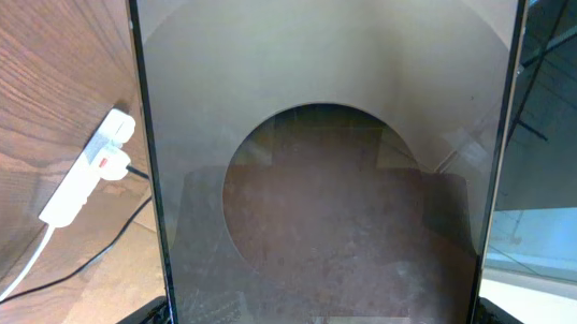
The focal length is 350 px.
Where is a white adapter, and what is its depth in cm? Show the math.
Position in the image: (102, 161)
Edges: (60, 226), (133, 119)
Apparent size = √((133 - 60)² + (226 - 119)²) = 130 px
Real size ≈ 20.9 cm
Distance = focal length × real size / apparent size = 350 × 20.9 / 130 = 56.3 cm
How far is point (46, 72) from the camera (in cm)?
38.8
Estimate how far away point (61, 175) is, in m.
0.529
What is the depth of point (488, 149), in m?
0.080
